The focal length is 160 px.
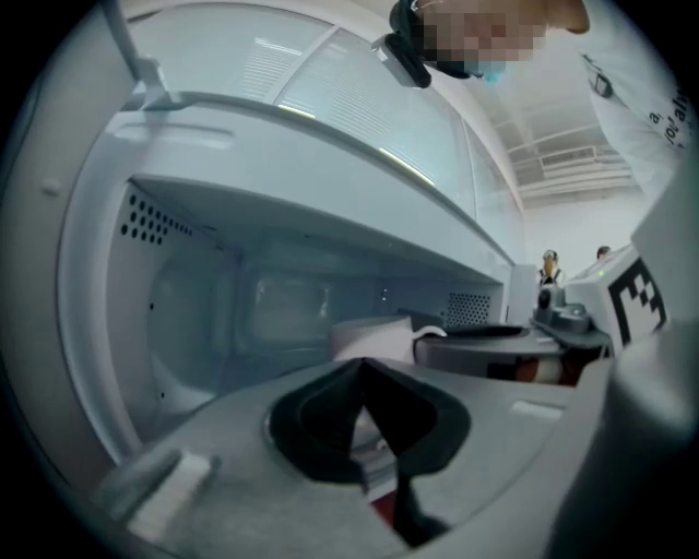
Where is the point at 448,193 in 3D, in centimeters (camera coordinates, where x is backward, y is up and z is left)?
(-79.1, 47.4, -55.0)

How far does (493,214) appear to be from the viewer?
1147 mm

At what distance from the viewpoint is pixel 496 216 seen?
1.194m

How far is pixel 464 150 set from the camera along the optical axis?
3.072 feet

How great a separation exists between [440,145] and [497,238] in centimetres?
99.5

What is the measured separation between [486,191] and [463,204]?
0.583m

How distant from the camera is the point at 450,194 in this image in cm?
80.1

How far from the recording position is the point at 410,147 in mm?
658

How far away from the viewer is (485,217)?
3.422ft

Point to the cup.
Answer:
(366,337)

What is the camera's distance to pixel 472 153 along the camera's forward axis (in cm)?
100.2

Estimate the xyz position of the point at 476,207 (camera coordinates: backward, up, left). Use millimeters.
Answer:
(-961, 501, -903)

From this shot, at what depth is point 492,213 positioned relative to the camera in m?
1.131
